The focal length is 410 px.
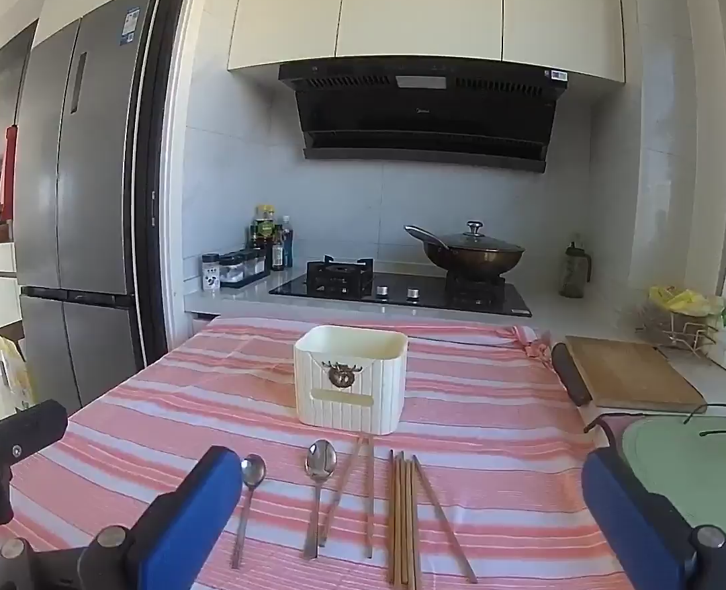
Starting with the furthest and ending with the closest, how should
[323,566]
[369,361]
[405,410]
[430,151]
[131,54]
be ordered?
[430,151] → [131,54] → [405,410] → [369,361] → [323,566]

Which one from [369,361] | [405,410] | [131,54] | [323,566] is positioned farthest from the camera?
[131,54]

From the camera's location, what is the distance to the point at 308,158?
1491mm

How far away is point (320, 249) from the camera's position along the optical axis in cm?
162.9

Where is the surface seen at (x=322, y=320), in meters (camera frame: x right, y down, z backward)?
(-0.104, 0.063, -1.039)

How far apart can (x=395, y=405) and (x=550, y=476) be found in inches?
9.71

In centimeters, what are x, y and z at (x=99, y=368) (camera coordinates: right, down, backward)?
(-95.4, 24.0, -124.8)

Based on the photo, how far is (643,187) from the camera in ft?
2.879

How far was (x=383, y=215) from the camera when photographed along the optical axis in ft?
5.076

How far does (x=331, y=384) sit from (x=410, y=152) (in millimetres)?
1043

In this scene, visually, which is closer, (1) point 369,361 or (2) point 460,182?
(1) point 369,361

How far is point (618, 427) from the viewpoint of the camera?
1.536 feet

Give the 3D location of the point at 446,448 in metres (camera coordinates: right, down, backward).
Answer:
(0.117, 0.218, -0.551)

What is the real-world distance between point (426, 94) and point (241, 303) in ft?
2.855

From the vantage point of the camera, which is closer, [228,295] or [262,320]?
[262,320]

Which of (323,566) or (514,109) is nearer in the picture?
(323,566)

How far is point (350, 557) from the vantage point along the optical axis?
356 mm

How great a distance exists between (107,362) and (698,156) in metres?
1.944

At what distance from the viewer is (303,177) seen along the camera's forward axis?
5.190 feet

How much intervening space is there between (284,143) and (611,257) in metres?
1.269

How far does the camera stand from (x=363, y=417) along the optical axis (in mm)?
587

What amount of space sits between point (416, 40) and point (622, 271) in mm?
890

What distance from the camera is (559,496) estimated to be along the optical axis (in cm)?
42.7
